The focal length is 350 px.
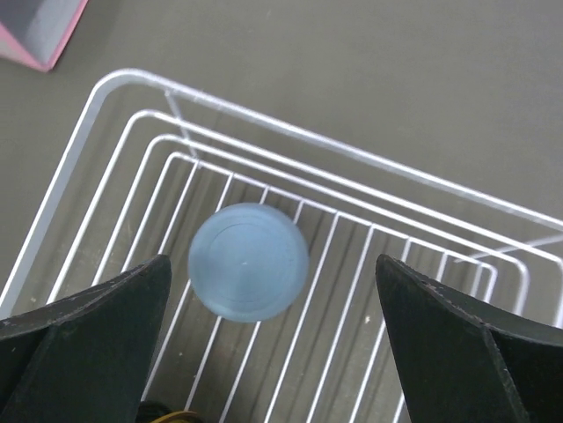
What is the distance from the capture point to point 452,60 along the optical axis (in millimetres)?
311

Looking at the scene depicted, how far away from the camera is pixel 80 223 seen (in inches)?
11.28

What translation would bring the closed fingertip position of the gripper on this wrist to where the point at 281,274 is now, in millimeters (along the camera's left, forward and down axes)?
(-4, 11, 8)

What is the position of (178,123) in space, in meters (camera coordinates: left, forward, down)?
(0.065, 0.218, -0.057)

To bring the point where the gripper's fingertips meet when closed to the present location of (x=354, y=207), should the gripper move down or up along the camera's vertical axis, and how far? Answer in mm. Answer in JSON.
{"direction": "up", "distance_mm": 26}

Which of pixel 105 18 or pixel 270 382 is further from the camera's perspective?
pixel 105 18

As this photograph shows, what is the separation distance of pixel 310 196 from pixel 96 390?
8.96 inches

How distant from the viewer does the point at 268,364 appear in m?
0.280

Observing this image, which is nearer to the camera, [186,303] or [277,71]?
[186,303]

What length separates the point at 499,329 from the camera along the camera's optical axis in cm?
7.3

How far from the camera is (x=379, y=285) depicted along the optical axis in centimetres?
14.5

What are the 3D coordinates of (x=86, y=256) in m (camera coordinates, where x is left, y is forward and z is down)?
(0.162, 0.284, 0.035)

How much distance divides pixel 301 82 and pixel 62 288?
0.877 feet

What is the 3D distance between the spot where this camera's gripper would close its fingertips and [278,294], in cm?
2.0

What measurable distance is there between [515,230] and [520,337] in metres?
0.281

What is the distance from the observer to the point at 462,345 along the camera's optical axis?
8.0 centimetres

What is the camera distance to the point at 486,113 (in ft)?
1.006

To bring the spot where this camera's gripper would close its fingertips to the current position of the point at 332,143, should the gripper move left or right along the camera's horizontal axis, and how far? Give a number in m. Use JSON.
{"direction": "right", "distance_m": 0.030}

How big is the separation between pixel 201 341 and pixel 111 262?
0.099m

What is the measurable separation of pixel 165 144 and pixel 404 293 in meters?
0.244

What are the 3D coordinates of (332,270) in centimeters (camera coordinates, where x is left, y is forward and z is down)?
(-4.3, 28.9, 4.7)

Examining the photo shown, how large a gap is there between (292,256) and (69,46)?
291 mm

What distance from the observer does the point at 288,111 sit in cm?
30.1

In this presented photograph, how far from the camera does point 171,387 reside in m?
0.276
